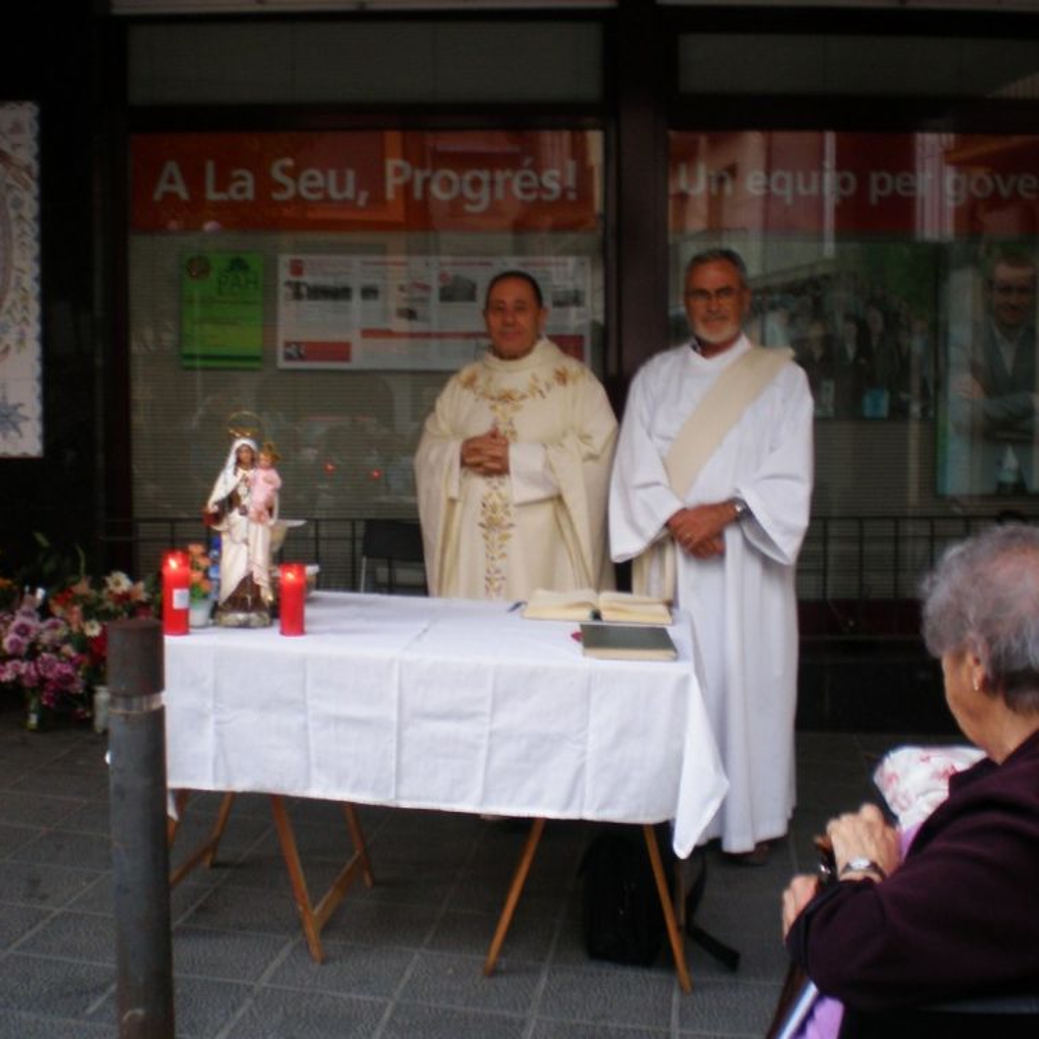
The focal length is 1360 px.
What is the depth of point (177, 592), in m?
3.750
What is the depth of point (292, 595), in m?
3.754
